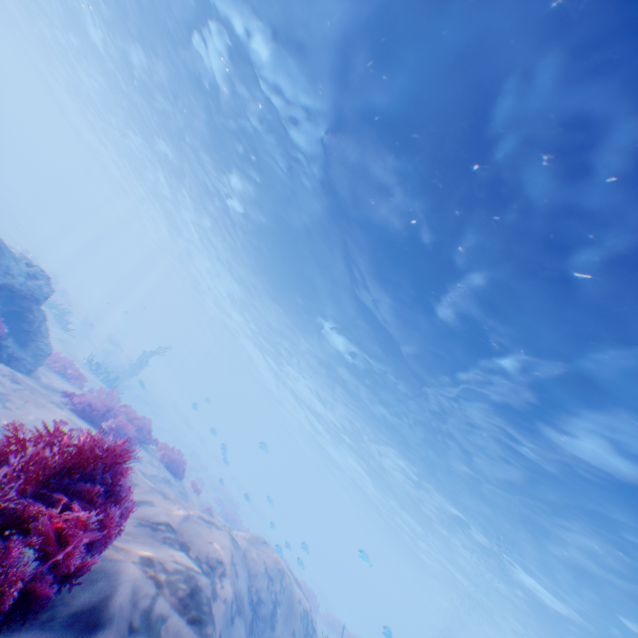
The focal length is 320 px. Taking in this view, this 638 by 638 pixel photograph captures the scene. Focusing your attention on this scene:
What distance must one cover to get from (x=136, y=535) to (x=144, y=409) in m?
32.3

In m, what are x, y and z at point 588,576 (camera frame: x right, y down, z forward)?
(12.88, 12.31, 15.23)

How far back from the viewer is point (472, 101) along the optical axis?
748 cm

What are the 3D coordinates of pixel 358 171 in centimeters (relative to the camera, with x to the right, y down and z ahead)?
(141, -525, 1140)

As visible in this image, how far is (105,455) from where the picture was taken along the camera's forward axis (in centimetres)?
227

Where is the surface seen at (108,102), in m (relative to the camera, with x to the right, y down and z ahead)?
(-19.47, -20.02, 29.45)

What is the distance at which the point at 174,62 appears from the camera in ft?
54.1

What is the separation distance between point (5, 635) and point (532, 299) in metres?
11.0

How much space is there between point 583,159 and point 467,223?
10.0ft

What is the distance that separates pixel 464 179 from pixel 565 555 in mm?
18813

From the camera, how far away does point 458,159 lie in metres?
8.51

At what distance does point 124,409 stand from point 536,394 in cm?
1477

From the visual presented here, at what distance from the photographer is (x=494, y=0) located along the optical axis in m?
6.21

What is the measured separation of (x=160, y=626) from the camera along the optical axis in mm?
1940

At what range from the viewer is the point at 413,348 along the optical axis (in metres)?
15.2

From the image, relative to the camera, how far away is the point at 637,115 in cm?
568

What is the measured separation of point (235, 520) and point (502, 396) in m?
19.4

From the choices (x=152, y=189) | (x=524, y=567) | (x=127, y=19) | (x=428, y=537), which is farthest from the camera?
(x=152, y=189)

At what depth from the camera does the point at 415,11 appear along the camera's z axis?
730 centimetres

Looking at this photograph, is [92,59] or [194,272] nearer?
[92,59]

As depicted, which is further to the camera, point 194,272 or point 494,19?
point 194,272

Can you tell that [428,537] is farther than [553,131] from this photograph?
Yes

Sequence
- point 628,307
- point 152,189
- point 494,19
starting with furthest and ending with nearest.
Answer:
point 152,189 > point 628,307 > point 494,19
